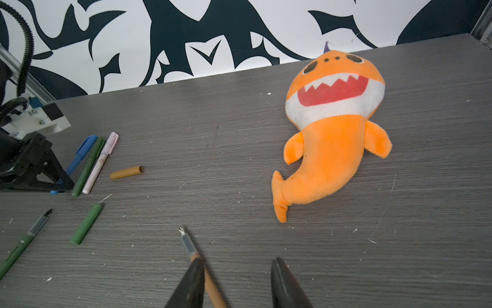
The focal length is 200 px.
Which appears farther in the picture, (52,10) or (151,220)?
(52,10)

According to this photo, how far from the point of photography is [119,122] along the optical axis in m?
0.46

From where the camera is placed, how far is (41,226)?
0.31 metres

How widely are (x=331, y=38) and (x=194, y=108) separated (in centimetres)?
35.6

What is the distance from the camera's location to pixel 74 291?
9.55 inches

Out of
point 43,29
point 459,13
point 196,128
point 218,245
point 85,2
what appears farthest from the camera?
point 43,29

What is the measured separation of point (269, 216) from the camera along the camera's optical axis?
25.6 cm

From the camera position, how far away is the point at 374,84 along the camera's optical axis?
249mm

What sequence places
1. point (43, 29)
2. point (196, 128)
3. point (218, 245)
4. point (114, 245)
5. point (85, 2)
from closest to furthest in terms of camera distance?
point (218, 245) → point (114, 245) → point (196, 128) → point (85, 2) → point (43, 29)

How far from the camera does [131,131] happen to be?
0.43 metres

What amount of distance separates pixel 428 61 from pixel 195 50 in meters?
0.51

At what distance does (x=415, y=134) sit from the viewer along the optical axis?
0.959ft

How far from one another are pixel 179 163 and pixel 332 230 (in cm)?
25.6

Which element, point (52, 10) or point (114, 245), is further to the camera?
point (52, 10)

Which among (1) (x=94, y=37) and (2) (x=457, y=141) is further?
(1) (x=94, y=37)

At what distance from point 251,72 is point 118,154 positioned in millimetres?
346

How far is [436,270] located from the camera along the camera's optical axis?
0.639ft

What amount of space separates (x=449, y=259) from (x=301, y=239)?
0.453ft

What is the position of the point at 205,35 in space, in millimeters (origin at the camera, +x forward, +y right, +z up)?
(486, -102, 276)

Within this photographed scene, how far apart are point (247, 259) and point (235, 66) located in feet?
1.50

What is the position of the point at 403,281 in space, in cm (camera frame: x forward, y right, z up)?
(19.4, 15.2, -11.5)

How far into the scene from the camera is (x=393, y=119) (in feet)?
1.03

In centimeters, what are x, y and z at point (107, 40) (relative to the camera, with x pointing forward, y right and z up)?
(50.9, -37.1, 28.3)
